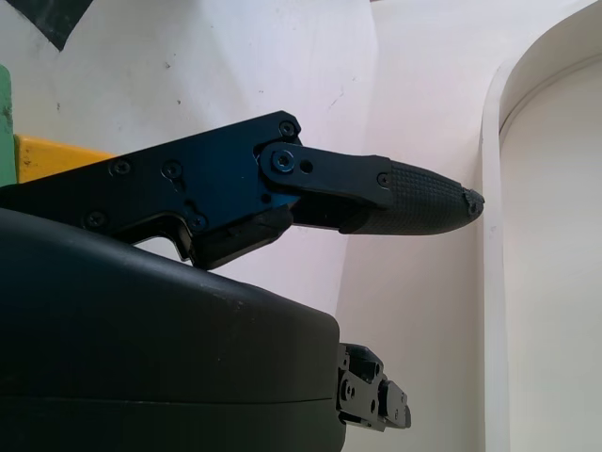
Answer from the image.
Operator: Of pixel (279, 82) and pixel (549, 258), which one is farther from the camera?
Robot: pixel (549, 258)
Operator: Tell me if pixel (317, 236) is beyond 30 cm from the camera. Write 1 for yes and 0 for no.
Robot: 1
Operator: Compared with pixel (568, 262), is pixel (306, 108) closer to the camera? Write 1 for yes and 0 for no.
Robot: 1
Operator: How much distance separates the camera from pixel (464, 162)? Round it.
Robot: 83 cm
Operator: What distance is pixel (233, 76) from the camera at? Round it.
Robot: 35 cm
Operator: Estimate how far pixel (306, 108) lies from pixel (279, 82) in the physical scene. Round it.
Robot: 8 cm
